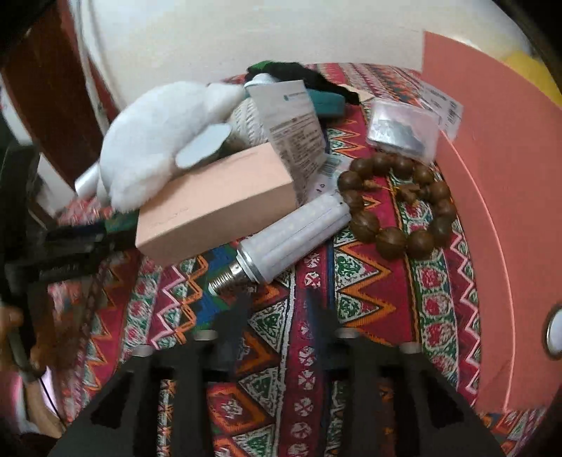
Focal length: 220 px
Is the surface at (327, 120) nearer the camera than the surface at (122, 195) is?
no
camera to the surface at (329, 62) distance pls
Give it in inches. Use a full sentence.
Measured from the camera, the surface at (329, 62) is 18 inches away.
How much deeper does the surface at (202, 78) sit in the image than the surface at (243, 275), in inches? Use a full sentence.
Compared with the surface at (243, 275), the surface at (202, 78) is farther from the lens by 16 inches.
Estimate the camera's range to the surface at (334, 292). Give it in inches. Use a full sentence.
From the lens, the surface at (334, 292) is about 5 inches away.
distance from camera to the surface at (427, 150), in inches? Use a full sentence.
Relative to the camera, the surface at (427, 150) sits at a depth of 6 inches.
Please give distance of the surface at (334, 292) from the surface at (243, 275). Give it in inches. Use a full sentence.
Measured in 3D, the distance from the surface at (334, 292) to the surface at (243, 275) is 2 inches.
